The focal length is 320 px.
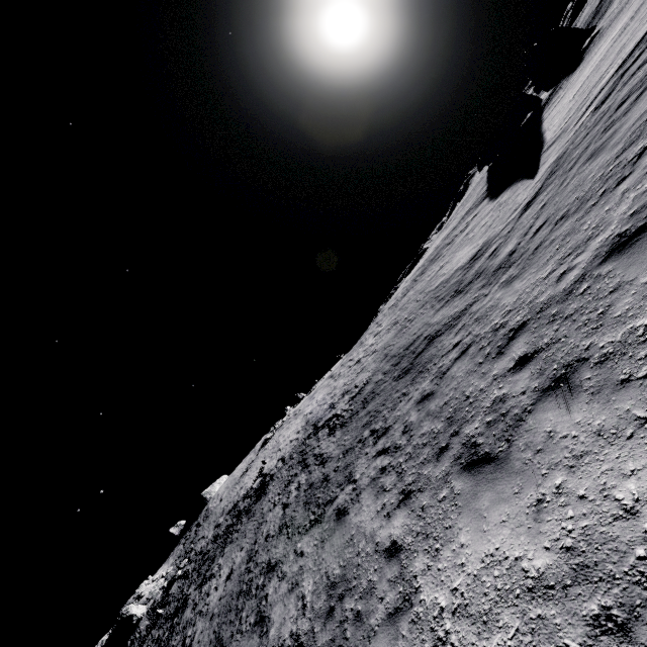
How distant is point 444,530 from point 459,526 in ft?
1.25

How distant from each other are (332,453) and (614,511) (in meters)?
13.1

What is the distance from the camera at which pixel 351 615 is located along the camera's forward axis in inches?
234

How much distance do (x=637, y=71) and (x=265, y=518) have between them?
76.8 feet

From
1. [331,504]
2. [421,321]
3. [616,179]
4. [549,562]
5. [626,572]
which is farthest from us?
[421,321]

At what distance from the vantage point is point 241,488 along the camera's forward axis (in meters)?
35.2

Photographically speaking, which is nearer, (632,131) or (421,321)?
(632,131)

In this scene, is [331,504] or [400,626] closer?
[400,626]

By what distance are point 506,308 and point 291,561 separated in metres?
10.2

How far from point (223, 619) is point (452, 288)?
1681 centimetres

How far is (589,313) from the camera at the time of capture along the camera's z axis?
15.5 feet

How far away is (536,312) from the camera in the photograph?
6188 millimetres

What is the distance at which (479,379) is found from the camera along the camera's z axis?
22.1ft

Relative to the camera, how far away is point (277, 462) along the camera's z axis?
27.2 metres

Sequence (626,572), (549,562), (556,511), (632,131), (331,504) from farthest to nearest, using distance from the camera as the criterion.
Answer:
(331,504)
(632,131)
(556,511)
(549,562)
(626,572)

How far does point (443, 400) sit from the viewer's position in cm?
785

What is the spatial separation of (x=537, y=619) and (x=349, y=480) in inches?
335

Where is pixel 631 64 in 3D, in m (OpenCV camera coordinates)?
(10.11, -8.52, 10.62)

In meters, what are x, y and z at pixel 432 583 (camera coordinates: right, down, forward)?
(1.47, 3.53, 4.39)

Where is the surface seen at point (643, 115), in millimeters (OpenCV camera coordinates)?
(7132, -4631, 7211)

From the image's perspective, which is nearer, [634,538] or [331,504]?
[634,538]

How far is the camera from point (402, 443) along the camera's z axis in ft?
28.6

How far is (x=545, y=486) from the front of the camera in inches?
143
